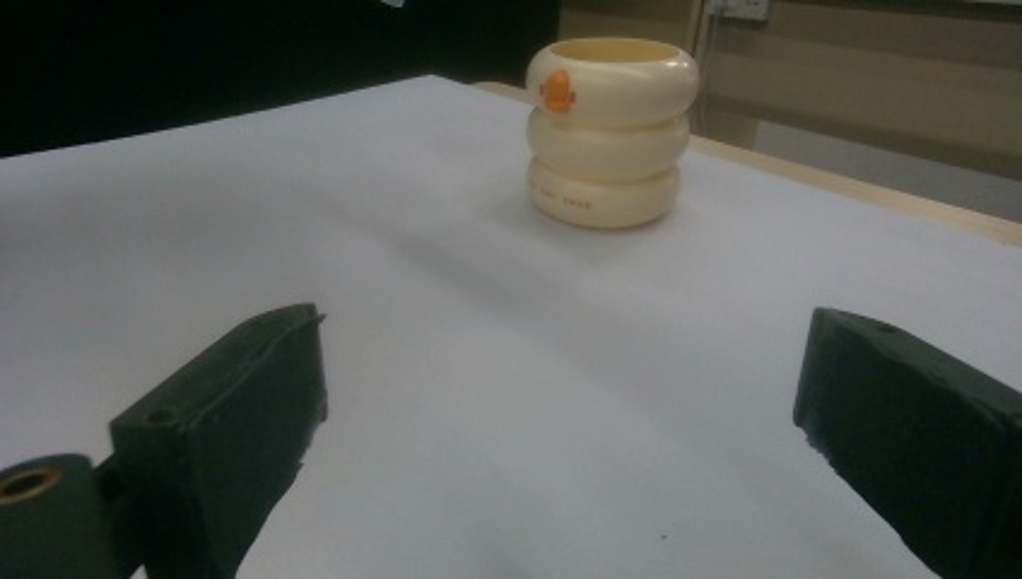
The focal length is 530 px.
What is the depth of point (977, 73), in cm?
122.6
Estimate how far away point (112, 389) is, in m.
0.219
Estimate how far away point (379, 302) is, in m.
0.270
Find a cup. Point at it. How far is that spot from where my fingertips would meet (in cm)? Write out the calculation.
Where the fingertips would meet: at (551, 319), depth ≈ 11.2 cm
Cup: at (611, 88), depth ≈ 27.9 cm
Forward = object depth - fingertip depth = 27.9 - 11.2 = 16.7 cm
Right of the fingertips ≈ 4.5 cm
Down from the fingertips ≈ -11.4 cm
Straight-line distance = √(forward² + right² + down²) = √(16.7² + 4.5² + (-11.4)²) = 20.7 cm
